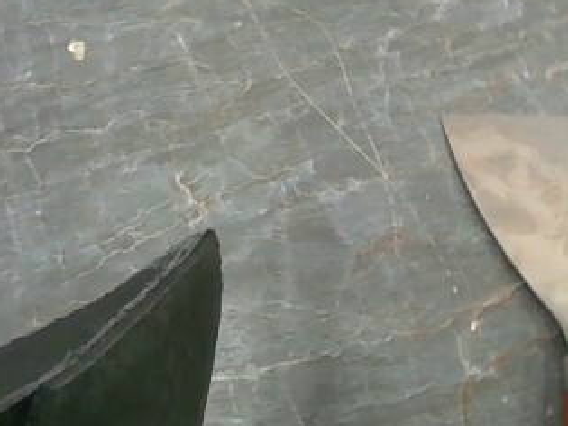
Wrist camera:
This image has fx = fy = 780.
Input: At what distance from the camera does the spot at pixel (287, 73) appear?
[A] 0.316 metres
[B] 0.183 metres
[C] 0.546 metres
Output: A
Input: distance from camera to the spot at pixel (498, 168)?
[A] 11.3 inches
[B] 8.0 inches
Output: A
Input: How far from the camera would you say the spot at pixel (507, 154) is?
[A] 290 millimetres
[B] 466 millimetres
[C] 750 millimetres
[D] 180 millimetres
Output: A
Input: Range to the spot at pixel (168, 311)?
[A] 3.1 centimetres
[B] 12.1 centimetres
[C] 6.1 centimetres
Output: B
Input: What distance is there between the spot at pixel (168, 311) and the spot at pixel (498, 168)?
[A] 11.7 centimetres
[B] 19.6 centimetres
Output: B
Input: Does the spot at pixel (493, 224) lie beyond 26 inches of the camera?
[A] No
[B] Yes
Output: A
